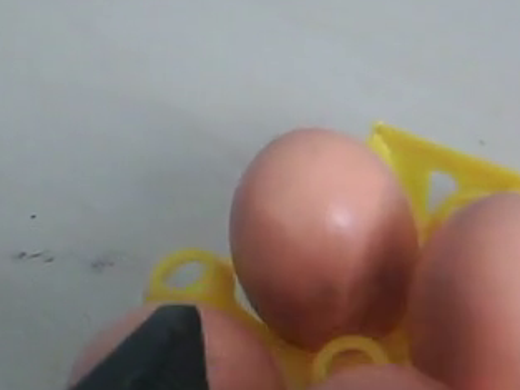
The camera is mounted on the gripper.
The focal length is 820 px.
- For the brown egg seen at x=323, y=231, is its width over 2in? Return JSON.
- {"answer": false}
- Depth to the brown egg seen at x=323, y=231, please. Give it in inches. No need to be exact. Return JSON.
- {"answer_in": 7}
